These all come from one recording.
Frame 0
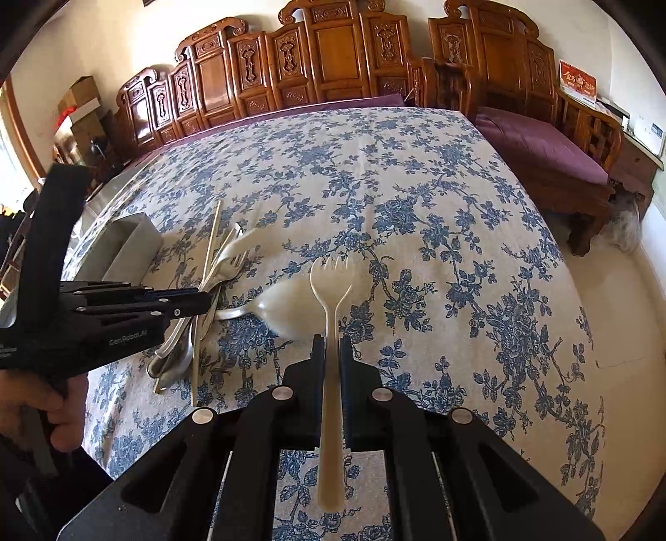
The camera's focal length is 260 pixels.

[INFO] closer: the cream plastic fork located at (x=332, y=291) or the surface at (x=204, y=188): The cream plastic fork located at (x=332, y=291)
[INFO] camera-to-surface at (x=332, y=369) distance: 10.8 centimetres
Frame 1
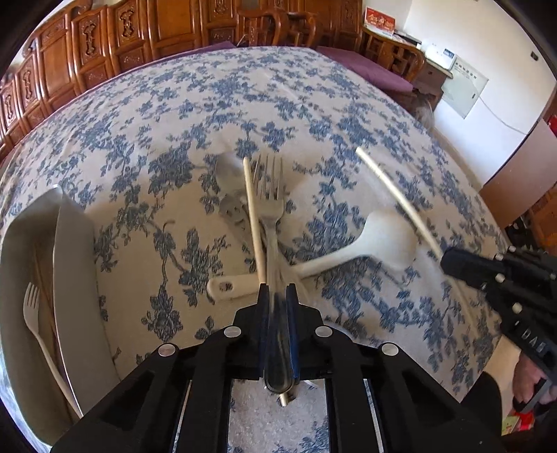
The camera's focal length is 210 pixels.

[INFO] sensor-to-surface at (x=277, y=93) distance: 27.3 centimetres
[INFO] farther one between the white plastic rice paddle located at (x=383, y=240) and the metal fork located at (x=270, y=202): The metal fork
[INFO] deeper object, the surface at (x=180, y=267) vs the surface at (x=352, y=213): The surface at (x=352, y=213)
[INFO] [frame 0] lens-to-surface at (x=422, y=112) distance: 48.9 centimetres
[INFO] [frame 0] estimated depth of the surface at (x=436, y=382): 16.0 centimetres
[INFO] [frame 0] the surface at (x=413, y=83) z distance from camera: 79.0 centimetres
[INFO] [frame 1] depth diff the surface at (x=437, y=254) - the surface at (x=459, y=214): -3.4 centimetres
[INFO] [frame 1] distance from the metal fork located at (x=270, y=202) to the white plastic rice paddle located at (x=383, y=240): 9.5 centimetres
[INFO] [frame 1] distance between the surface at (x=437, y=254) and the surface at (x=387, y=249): 9.1 centimetres
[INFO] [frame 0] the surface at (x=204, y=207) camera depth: 35.5 centimetres
